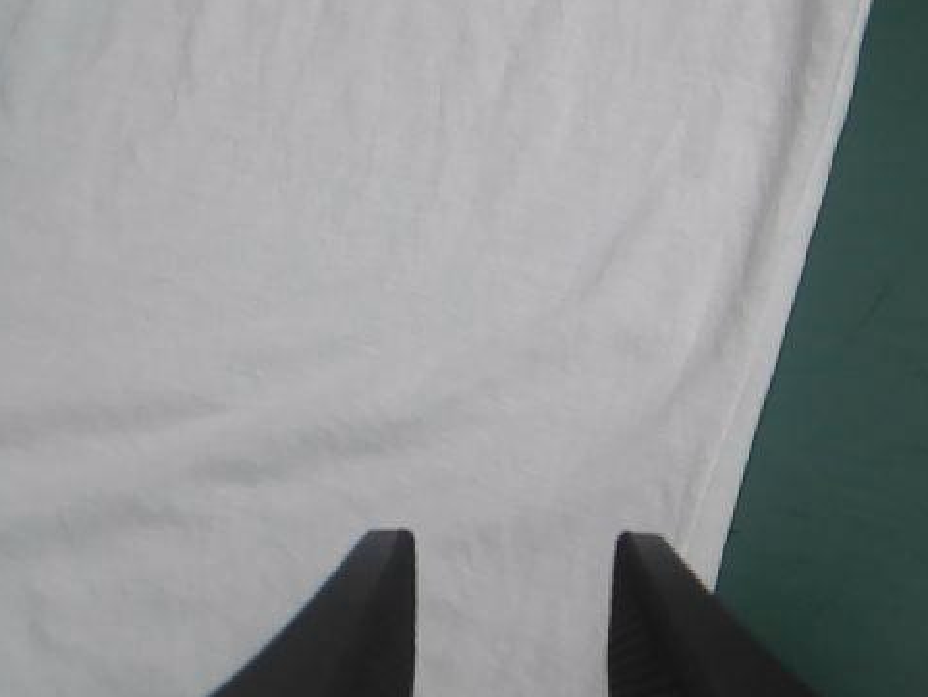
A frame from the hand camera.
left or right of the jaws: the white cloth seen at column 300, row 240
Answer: My answer: left.
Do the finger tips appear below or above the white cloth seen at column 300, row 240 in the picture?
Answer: The finger tips appear below the white cloth seen at column 300, row 240 in the picture.
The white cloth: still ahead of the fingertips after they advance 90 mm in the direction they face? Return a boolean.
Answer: true
